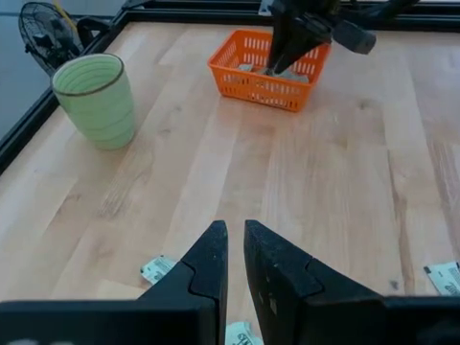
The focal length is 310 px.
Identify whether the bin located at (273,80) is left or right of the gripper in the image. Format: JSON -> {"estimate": "right"}
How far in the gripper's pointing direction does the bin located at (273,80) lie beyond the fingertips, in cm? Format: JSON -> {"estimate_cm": 32.3}
